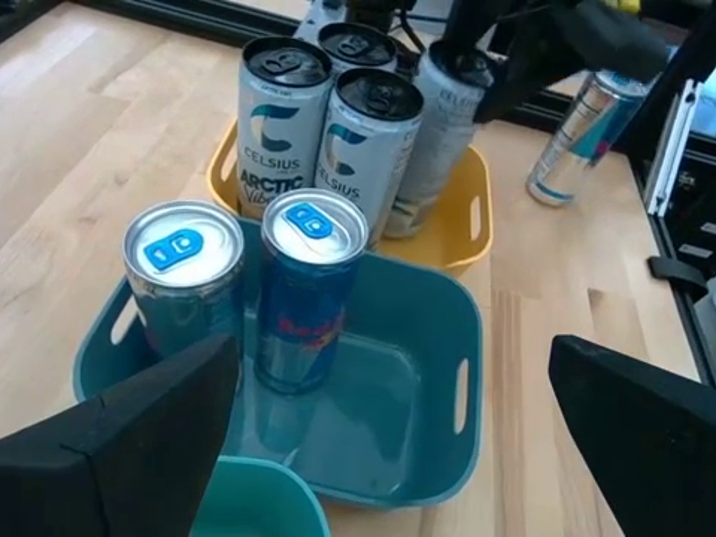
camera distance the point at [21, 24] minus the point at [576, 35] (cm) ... 30
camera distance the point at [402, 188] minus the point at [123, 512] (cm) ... 31
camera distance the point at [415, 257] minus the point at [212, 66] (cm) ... -14
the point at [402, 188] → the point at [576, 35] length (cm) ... 16
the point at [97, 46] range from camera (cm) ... 54
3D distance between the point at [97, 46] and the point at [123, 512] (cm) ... 61
